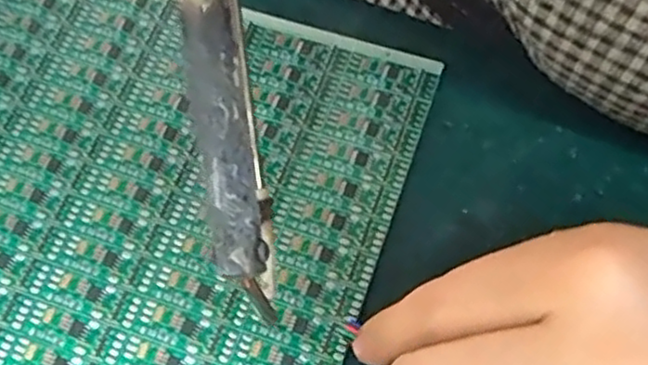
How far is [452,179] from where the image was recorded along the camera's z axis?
0.23 m

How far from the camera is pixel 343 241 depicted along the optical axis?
21.9 cm

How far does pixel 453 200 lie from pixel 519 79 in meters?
0.06

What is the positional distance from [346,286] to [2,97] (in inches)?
5.51

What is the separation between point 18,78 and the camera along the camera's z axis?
0.24 metres

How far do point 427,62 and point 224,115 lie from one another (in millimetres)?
107

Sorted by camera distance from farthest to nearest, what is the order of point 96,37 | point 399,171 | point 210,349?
point 96,37 → point 399,171 → point 210,349

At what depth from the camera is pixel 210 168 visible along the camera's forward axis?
166 millimetres

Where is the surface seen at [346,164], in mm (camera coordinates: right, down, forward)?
(8, -6, 231)

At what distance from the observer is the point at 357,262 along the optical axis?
8.50 inches

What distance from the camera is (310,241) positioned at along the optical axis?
21.9cm

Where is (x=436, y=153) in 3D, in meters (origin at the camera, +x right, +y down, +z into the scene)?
(0.038, -0.009, 0.235)

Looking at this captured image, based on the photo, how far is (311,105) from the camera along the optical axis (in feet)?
0.79

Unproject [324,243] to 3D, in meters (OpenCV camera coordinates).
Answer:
(0.000, 0.020, 0.219)

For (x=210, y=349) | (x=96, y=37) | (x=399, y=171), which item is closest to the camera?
(x=210, y=349)

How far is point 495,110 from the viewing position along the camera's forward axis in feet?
0.80

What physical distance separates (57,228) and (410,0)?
171 mm

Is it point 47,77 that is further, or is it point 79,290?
point 47,77

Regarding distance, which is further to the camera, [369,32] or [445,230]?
[369,32]

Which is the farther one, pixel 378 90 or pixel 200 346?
pixel 378 90

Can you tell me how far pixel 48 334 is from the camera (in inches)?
8.16
